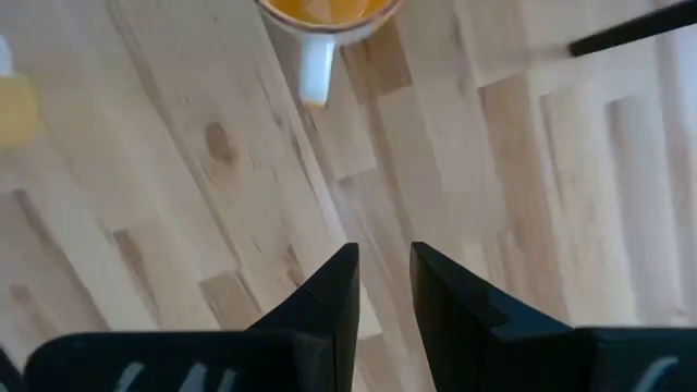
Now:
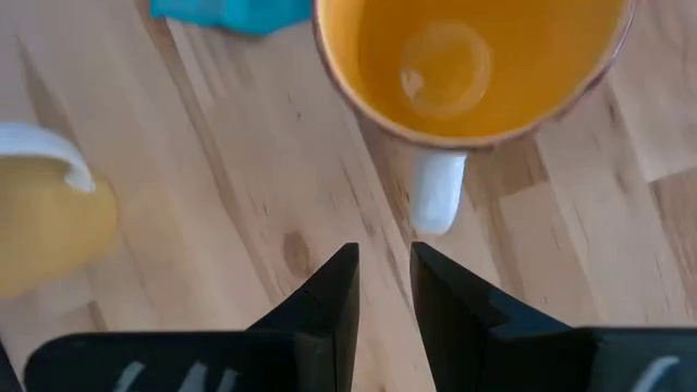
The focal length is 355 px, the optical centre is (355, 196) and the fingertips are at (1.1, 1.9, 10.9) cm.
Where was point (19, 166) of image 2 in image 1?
out of view
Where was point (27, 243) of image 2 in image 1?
out of view
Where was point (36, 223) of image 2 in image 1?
out of view
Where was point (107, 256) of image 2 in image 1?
[29, 144]
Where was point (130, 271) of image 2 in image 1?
[57, 160]
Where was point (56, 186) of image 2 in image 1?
out of view
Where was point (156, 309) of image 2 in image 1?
[88, 199]
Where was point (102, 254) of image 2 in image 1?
[25, 142]
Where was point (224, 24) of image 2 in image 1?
out of view
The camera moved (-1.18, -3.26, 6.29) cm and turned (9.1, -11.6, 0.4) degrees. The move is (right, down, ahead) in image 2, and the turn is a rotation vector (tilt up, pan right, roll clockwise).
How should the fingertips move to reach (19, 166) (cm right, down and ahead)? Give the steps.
Same point in image 1: out of view, so can't triangulate
Depth ≈ 18.8 cm
Right of the camera ≈ -18.1 cm
Down from the camera ≈ -1.6 cm
Offset = (right, down, depth) - fingertips = (-18.1, -1.6, 18.8) - (1.1, 1.9, 10.9) = (-19.2, -3.5, 7.9) cm
Between the fingers? no
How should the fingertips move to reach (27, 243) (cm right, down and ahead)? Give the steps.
Same point in image 1: out of view, so can't triangulate
Depth ≈ 18.5 cm
Right of the camera ≈ -17.4 cm
Down from the camera ≈ 2.5 cm
Offset = (right, down, depth) - fingertips = (-17.4, 2.5, 18.5) - (1.1, 1.9, 10.9) = (-18.5, 0.6, 7.6) cm
Between the fingers? no
